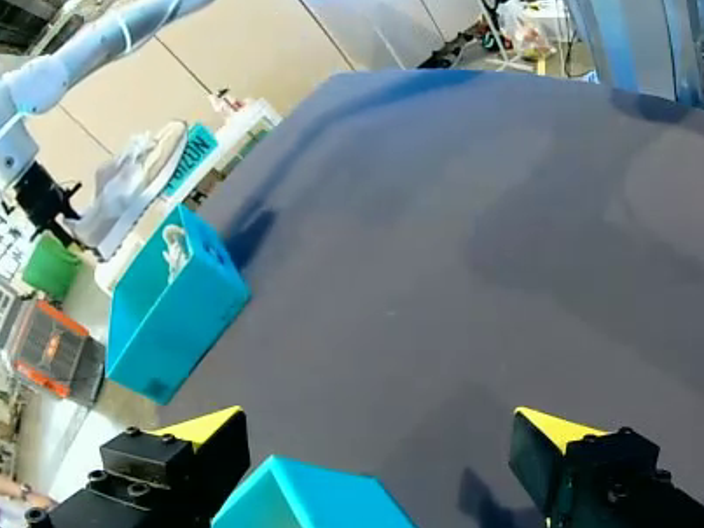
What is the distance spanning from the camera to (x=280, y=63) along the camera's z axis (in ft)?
6.896

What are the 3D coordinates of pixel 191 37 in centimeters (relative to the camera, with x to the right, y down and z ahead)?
(-102.8, -140.7, 183.4)

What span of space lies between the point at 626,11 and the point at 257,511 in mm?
1010

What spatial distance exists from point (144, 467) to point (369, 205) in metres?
0.562

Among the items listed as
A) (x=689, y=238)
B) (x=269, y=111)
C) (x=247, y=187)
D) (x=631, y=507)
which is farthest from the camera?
(x=269, y=111)

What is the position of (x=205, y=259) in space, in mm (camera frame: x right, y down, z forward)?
(-250, -8, 594)

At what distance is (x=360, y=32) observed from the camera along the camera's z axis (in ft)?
7.053

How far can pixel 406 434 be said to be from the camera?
1.129 ft

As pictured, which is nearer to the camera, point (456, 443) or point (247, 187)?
point (456, 443)

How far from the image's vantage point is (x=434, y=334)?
395 mm

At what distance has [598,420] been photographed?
24.2 cm

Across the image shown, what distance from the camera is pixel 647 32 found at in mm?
484

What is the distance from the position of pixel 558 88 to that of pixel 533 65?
1.849m

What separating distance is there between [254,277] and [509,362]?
19.73 inches

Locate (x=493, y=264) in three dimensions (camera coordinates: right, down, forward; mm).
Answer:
(161, 0, 400)

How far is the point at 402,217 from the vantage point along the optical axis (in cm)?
53.6

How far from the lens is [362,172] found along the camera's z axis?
2.217ft

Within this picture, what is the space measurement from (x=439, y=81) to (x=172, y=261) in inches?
27.48

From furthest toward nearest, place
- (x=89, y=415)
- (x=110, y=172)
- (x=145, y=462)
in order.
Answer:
(x=89, y=415) > (x=110, y=172) > (x=145, y=462)

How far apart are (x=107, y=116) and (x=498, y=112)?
8.064ft

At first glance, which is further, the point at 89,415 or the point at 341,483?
the point at 89,415

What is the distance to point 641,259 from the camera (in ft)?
0.949

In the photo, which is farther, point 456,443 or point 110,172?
point 110,172
